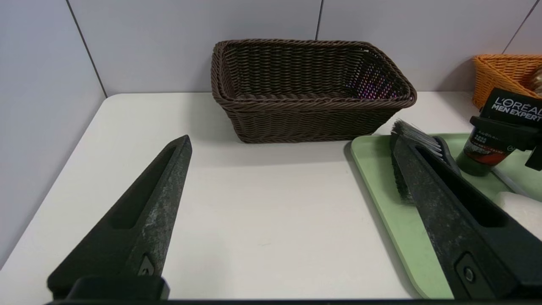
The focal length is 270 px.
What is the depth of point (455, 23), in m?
0.506
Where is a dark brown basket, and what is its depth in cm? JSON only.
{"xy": [303, 90], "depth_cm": 54.4}
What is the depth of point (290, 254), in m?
0.311
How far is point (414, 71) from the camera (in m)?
0.567
